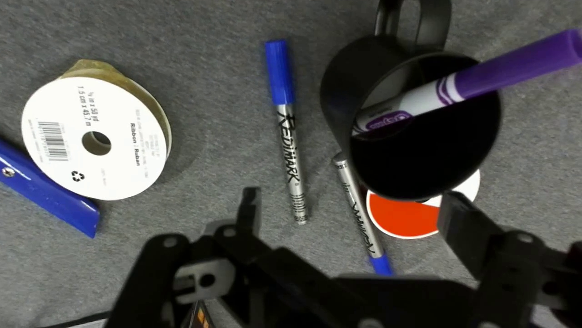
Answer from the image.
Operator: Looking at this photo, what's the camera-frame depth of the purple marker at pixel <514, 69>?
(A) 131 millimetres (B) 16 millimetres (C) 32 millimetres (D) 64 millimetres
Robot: A
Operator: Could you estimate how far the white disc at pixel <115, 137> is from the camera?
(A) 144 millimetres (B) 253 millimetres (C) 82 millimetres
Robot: B
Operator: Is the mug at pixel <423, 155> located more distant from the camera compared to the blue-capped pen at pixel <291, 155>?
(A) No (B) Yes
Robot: A
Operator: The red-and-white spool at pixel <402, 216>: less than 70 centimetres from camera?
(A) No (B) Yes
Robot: B
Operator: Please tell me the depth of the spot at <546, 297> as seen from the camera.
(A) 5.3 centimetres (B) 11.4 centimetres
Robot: B
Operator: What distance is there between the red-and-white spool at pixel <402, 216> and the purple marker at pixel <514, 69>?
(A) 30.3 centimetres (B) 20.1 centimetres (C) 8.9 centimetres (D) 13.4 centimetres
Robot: B
